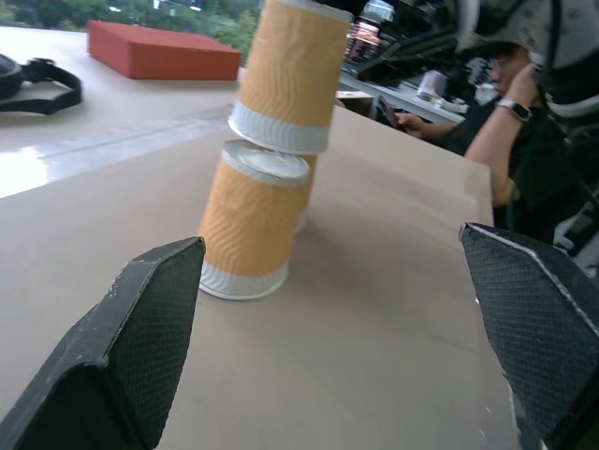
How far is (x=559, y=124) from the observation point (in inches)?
13.67

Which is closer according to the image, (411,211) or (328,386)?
(328,386)

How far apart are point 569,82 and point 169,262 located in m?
0.364

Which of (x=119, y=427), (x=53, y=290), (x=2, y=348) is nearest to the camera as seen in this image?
(x=119, y=427)

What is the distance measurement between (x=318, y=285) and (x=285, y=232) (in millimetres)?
51

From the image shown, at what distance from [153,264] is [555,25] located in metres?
0.337

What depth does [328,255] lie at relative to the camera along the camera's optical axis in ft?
0.981

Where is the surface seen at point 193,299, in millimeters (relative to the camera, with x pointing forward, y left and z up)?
(92, 27, -18)

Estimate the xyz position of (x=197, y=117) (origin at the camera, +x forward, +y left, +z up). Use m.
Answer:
(0.484, 0.135, 0.145)

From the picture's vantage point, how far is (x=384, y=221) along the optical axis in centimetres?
37.9

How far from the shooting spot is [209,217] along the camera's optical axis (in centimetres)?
22.8

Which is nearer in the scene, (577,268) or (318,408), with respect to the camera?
(577,268)

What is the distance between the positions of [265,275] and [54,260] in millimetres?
124

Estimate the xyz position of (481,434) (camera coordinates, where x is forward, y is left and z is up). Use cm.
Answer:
(19.5, -9.6, -11.0)

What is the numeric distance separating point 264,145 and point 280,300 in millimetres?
98

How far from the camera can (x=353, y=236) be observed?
13.21 inches

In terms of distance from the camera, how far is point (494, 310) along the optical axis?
0.266ft

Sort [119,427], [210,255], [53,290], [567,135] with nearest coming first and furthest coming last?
[119,427] → [53,290] → [210,255] → [567,135]

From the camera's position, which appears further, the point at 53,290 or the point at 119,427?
the point at 53,290

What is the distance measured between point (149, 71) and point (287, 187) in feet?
1.491

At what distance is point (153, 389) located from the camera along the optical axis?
0.069 metres

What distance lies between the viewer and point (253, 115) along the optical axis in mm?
223

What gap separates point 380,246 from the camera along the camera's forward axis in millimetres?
336
